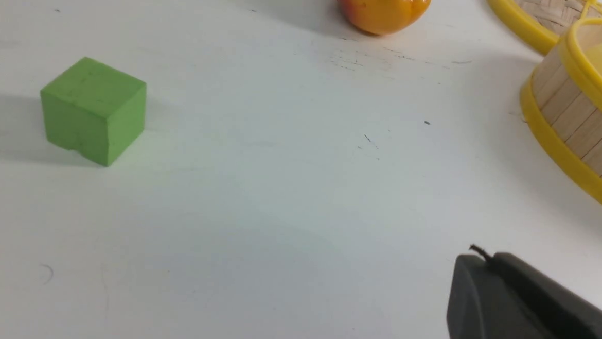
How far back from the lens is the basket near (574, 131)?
Roughly 35 centimeters from the viewpoint.
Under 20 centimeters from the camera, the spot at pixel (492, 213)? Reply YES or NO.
NO
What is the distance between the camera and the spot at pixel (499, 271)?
Close to 10 centimeters.
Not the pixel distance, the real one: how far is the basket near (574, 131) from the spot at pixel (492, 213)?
Roughly 11 centimeters in a straight line.
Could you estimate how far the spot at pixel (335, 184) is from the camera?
Roughly 28 centimeters.
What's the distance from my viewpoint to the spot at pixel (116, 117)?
Close to 23 centimeters.
